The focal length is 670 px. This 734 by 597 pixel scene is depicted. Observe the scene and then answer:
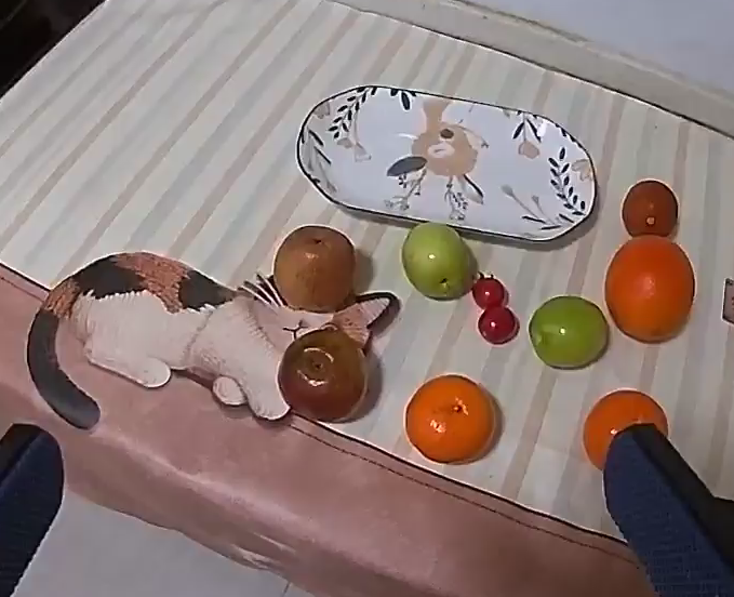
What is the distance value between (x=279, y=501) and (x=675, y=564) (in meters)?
0.39

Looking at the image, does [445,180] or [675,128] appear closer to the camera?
[445,180]

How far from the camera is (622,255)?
0.52m

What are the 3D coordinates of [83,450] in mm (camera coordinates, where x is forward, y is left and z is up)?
(503, 230, -129)

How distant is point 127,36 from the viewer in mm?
702

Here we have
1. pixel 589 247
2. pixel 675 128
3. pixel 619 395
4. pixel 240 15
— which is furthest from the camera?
pixel 240 15

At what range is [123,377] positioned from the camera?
493 millimetres

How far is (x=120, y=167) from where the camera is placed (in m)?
0.60

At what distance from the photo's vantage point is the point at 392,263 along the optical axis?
1.846 feet

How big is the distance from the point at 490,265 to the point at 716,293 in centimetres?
22.4

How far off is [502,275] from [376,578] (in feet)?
0.89

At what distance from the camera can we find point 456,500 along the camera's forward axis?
0.46 m

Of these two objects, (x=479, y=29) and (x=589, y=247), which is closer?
(x=589, y=247)

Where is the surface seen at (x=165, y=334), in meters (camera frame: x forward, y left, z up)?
(0.516, 0.160, -0.031)

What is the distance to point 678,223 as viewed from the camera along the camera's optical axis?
1.978 ft

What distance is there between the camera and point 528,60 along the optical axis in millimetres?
710

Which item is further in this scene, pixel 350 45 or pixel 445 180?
pixel 350 45

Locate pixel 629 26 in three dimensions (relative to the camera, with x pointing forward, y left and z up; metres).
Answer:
(0.635, -0.289, 0.286)

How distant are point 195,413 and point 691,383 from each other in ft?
1.33

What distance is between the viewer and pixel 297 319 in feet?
1.74

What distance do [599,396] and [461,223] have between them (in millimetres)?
191

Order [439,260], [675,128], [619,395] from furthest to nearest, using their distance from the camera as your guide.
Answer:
[675,128], [439,260], [619,395]

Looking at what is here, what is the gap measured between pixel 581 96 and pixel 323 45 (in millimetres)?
295
